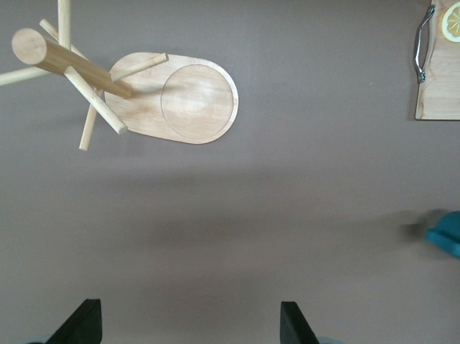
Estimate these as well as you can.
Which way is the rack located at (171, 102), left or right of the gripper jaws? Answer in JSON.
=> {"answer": "left"}
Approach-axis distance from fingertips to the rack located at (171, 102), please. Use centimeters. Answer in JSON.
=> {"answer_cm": 34.0}
